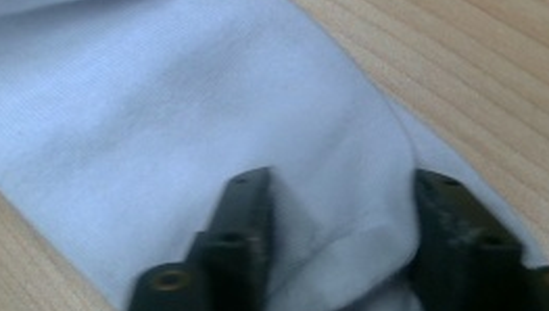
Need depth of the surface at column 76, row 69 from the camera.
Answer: 11.0cm
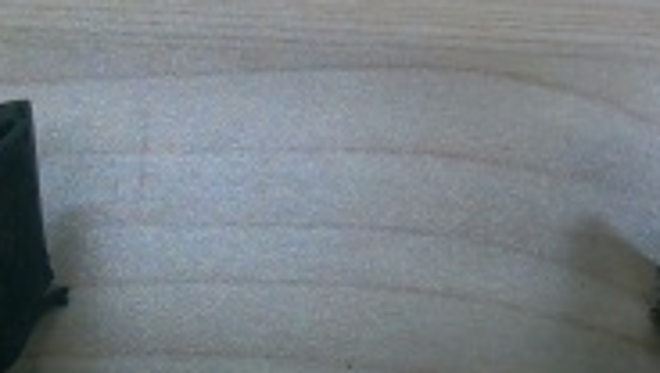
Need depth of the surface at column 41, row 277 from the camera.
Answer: 9.4cm
